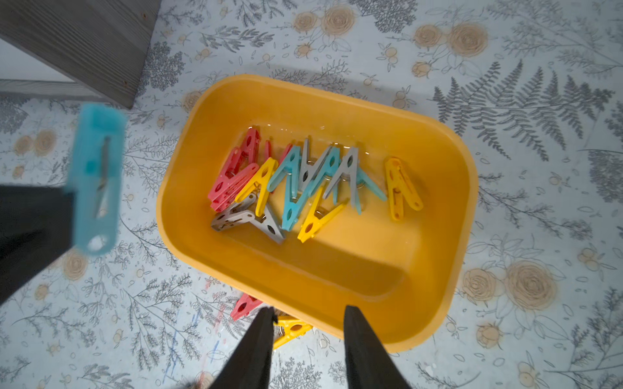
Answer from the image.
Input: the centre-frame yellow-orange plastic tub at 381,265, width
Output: 0.165 m
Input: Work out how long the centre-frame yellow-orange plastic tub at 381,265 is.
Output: 0.246 m
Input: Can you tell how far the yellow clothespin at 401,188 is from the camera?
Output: 0.204 m
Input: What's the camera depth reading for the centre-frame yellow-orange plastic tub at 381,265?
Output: 0.215 m
